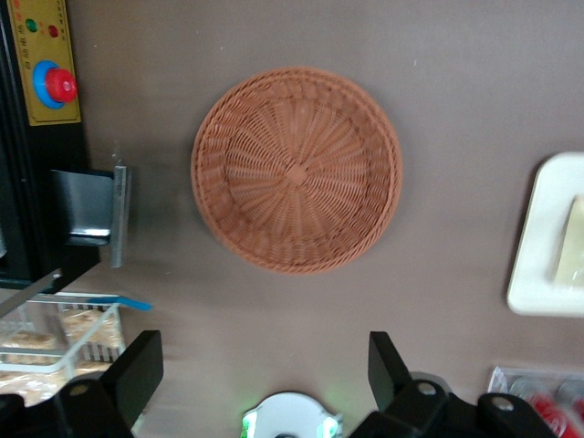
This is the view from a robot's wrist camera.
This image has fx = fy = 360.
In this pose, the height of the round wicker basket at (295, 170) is 6.0 cm.
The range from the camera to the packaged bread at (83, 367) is 67.1 cm.
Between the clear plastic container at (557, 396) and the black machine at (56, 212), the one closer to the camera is the black machine.
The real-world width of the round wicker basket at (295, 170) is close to 28.7 cm.
